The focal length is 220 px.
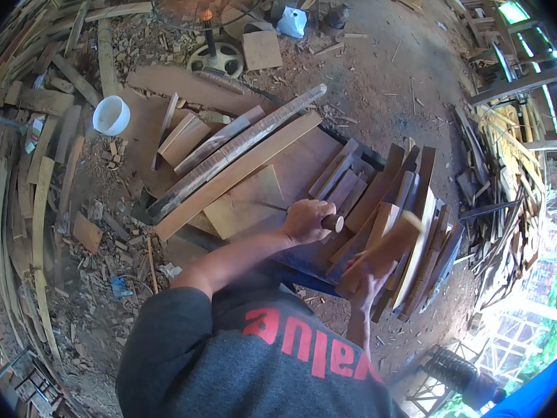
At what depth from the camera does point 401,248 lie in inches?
14.00

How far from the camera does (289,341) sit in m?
0.211

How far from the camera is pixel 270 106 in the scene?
592mm

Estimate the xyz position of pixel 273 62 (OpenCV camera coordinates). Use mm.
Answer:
(-27, -988, 1205)

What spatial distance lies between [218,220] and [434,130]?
6.814 ft

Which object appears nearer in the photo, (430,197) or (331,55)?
(430,197)

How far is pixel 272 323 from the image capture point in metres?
0.215

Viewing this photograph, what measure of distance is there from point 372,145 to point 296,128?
41.33 inches

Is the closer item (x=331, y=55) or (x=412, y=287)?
(x=412, y=287)

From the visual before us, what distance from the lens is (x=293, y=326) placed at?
0.233 meters

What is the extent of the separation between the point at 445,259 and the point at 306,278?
55.0cm

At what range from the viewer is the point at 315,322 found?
26.6cm

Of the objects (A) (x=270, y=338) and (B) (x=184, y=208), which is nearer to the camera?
(A) (x=270, y=338)

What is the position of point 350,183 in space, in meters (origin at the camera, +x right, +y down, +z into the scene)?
(0.222, -0.078, 0.628)

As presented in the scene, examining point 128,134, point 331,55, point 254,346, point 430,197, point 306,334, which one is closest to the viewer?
point 254,346

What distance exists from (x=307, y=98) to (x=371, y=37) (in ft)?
5.731

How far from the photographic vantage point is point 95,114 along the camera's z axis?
1.374 ft

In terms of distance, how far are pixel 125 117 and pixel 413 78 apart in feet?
7.700

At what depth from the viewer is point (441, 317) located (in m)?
1.680

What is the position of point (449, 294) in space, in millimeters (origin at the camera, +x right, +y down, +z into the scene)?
(1932, 951, 1694)

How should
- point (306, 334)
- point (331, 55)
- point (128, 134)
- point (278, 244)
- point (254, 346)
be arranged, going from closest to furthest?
point (254, 346), point (306, 334), point (278, 244), point (128, 134), point (331, 55)

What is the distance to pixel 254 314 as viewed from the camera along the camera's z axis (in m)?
0.232

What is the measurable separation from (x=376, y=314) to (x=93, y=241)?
65.74 inches
